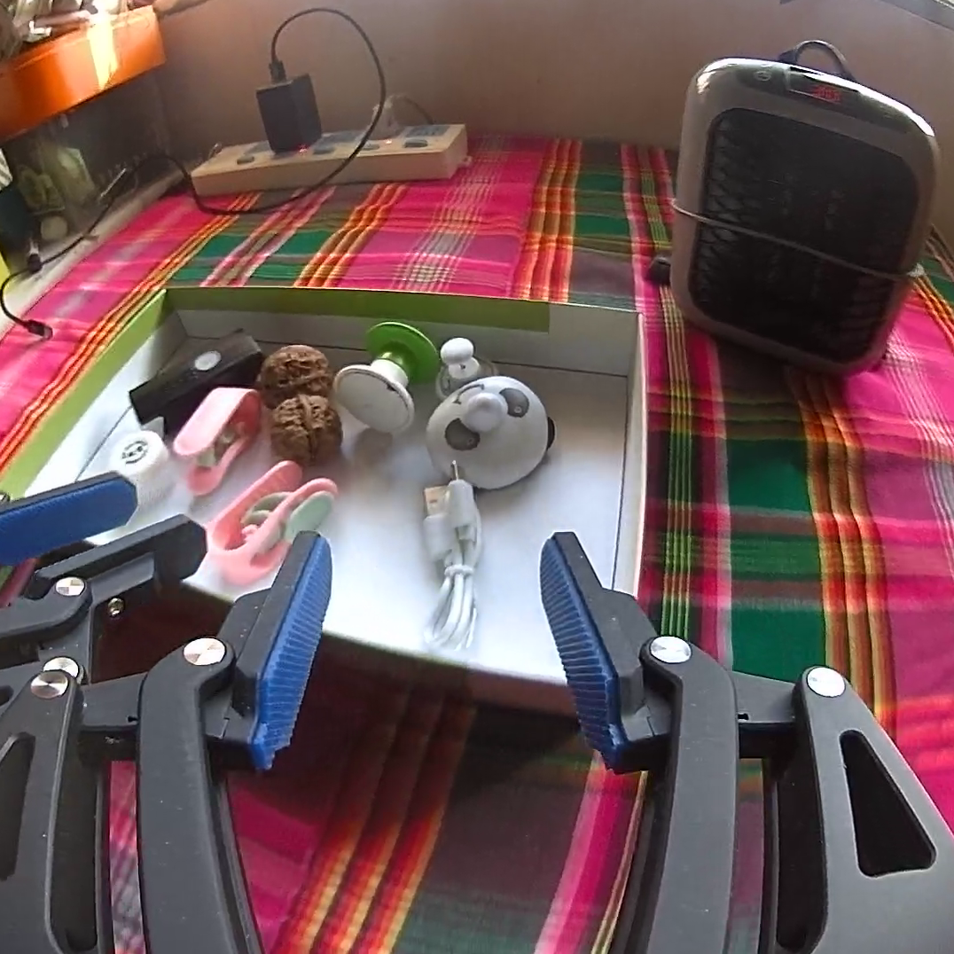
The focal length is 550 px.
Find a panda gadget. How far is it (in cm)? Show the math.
Location: (491, 425)
Opposite edges: (438, 404), (544, 457)
Size in the image = sqrt((544 - 438)^2 + (457 - 404)^2) = 119 px
Real size: about 4.2 cm
Depth = focal length * real size / size in the image = 550 * 4.2 / 119 = 19.4 cm
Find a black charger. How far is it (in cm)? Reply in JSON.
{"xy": [288, 115], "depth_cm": 41.2}
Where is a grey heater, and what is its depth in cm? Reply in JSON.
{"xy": [799, 213], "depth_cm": 17.0}
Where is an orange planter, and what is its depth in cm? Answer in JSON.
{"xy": [62, 62], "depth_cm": 34.8}
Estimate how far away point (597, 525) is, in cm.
17.6
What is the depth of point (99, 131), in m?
0.455
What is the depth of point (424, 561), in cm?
17.6
